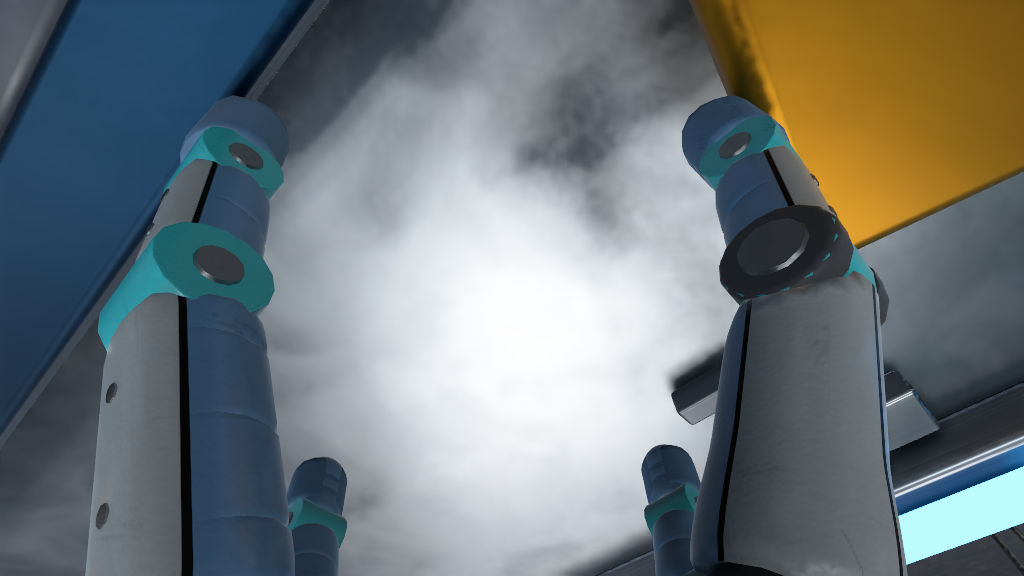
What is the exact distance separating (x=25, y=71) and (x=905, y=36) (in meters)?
0.18

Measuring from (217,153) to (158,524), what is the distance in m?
0.06

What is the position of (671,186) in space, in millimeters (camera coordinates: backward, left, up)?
(-176, -56, 35)

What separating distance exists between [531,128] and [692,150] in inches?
3.01

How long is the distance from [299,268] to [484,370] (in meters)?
0.09

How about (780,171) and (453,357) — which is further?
(453,357)

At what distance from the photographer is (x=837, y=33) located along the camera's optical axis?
9.0cm

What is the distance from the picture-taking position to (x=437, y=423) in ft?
0.80

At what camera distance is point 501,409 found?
0.24m

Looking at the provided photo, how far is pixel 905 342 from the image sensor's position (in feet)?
0.72

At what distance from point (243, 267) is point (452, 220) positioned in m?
0.12

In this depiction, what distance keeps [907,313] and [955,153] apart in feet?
0.44

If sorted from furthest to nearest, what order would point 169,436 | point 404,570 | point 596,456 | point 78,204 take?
1. point 404,570
2. point 596,456
3. point 78,204
4. point 169,436

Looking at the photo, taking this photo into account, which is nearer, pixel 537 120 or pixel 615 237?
pixel 537 120

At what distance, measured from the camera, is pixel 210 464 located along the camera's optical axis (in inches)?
1.83

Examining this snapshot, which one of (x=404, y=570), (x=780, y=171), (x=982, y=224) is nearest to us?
(x=780, y=171)

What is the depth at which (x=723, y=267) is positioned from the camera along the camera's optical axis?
2.66 inches

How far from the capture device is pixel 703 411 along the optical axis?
8.77 inches

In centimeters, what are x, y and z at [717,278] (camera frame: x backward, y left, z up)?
(-19.8, -8.1, 0.4)

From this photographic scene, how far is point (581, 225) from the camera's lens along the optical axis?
0.18 meters

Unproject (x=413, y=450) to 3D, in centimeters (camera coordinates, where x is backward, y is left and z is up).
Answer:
(-25.5, 5.0, -8.2)

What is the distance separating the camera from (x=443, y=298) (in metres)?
0.20

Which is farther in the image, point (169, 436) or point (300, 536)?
point (300, 536)
